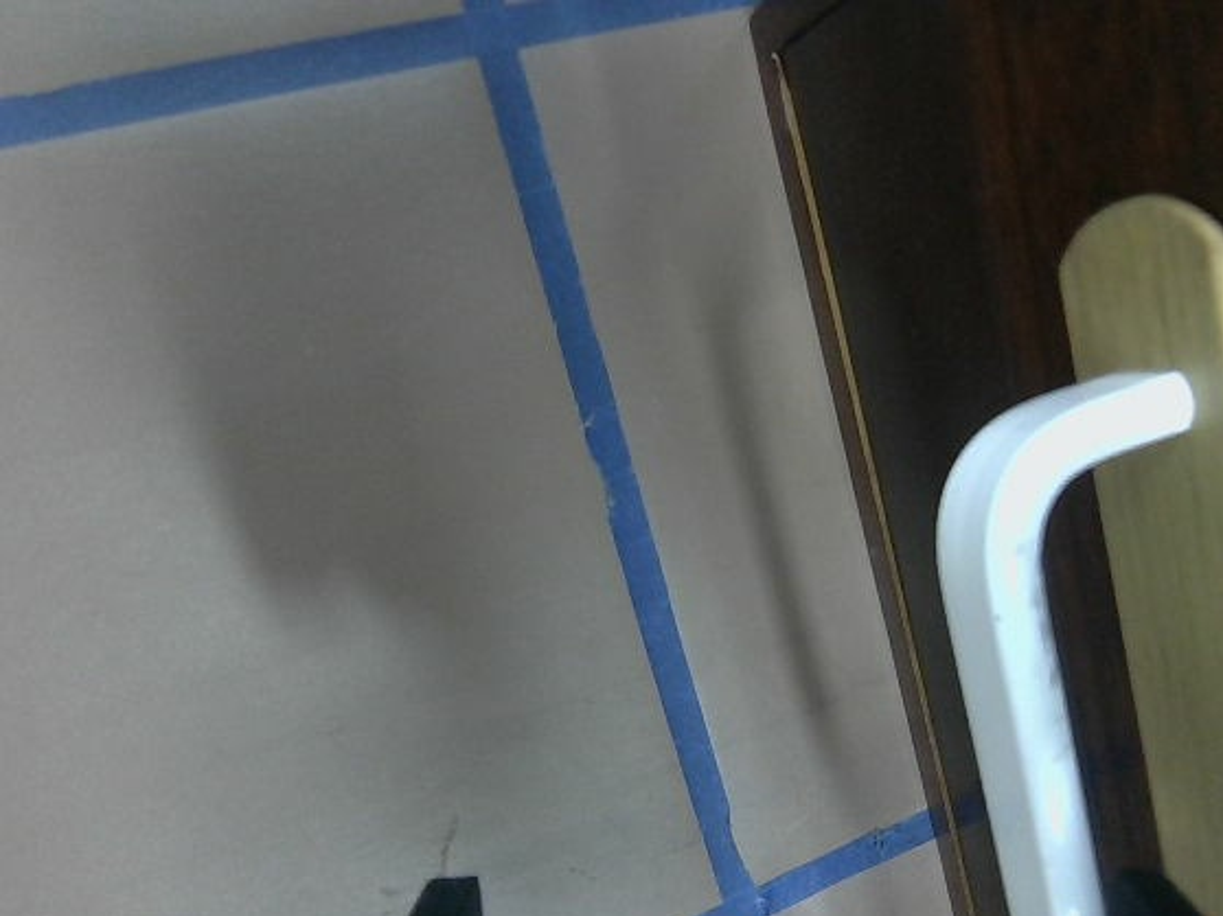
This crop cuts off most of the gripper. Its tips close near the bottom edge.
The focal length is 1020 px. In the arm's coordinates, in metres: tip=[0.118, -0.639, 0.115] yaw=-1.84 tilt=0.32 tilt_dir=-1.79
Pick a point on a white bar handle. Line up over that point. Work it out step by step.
White bar handle: at (1020, 461)
Spot straight below the gripper: (620, 707)
Gap right in the image ≈ 0.026 m
Gap up in the image ≈ 0.067 m
Image right, in the arm's axes = (cos(yaw), sin(yaw)) = (cos(-1.84), sin(-1.84)) = (-0.266, -0.964)
Image up, in the arm's axes = (-sin(yaw), cos(yaw)) = (0.964, -0.266)
Move = gap right * image right + gap up * image up = 0.026 * (-0.266, -0.964) + 0.067 * (0.964, -0.266) = (0.058, -0.043) m
Target = tip + move = (0.118, -0.639) + (0.058, -0.043) = (0.176, -0.682) m
Length of the move = sqrt(0.058^2 + (-0.043)^2) = 0.072 m
Lined up before the move (within 0.02 m)? 0.072 >= 0.02, so no
